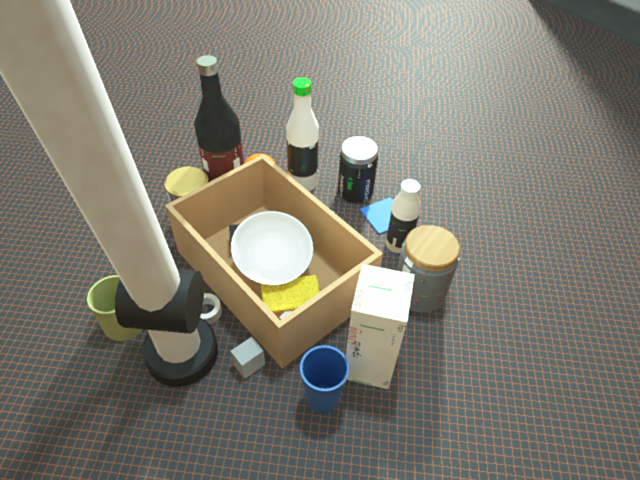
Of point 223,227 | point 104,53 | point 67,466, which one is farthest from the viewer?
point 104,53

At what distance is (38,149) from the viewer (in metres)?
1.108

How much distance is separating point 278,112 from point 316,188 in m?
0.268

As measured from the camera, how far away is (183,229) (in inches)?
32.61

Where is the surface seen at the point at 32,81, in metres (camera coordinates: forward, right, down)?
(0.364, -0.202, -0.111)

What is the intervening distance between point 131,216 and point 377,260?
1.302 ft

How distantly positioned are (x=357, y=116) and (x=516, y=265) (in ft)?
1.665

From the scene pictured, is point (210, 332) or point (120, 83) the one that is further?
point (120, 83)

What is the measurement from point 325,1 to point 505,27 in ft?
1.761

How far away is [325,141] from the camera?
1.145 metres

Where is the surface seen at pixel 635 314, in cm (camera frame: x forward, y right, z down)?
(86.7, 52.8, 12.5)

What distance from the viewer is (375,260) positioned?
30.87 inches

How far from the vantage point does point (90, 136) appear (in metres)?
0.417

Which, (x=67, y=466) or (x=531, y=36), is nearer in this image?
(x=67, y=466)

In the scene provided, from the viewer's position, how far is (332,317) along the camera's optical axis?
804mm

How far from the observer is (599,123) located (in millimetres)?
1207

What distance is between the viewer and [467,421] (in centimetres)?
74.4

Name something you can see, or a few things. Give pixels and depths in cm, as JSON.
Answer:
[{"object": "jar", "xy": [429, 265], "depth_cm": 76.6}, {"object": "box", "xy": [377, 324], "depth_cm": 64.7}]
